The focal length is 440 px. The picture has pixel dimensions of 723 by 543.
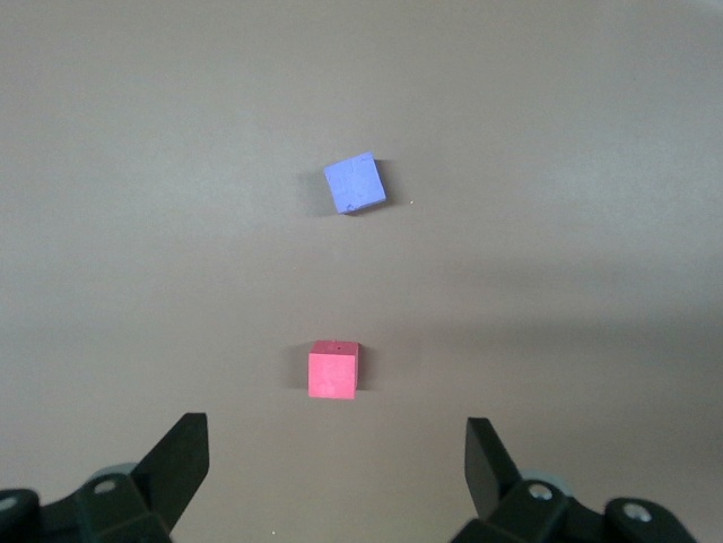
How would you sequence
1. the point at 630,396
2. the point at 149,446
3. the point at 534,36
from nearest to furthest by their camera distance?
the point at 534,36 < the point at 630,396 < the point at 149,446

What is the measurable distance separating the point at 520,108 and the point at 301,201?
0.312 meters

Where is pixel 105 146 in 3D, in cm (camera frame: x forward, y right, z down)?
(59.4, -35.5, -17.7)

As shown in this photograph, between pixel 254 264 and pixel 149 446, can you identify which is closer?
pixel 254 264

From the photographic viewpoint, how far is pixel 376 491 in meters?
0.638

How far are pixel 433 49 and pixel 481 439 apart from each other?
1.805 feet

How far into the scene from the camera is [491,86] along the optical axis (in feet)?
1.846

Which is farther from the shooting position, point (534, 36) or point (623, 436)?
point (623, 436)

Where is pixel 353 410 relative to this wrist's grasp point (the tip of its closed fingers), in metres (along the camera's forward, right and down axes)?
(0.460, -0.007, 0.128)

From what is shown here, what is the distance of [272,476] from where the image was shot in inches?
25.32

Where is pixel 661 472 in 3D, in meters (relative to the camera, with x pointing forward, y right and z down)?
(0.614, 0.420, 0.277)

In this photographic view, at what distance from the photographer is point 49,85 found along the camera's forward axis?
587 mm

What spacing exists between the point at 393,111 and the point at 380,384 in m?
0.371

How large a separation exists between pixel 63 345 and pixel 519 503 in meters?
0.713

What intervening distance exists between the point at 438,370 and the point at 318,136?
0.359m

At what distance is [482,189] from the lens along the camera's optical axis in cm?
57.9

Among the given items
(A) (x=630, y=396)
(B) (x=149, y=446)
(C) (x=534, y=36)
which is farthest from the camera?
(B) (x=149, y=446)

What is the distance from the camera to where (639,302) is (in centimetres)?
58.8

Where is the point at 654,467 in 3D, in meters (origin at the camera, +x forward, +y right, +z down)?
(0.614, 0.410, 0.271)

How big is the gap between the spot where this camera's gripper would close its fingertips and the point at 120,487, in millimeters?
78

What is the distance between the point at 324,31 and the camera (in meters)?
0.563

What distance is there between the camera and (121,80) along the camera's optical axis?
58.2 cm

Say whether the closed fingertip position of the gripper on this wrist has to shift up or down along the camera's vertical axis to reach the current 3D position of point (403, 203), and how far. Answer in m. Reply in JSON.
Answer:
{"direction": "up", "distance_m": 0.160}

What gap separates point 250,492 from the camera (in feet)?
2.127

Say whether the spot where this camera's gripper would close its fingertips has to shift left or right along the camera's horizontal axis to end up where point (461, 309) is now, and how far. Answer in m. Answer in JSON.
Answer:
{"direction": "right", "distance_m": 0.142}

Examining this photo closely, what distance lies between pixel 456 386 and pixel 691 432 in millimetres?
334

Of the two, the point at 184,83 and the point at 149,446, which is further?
the point at 149,446
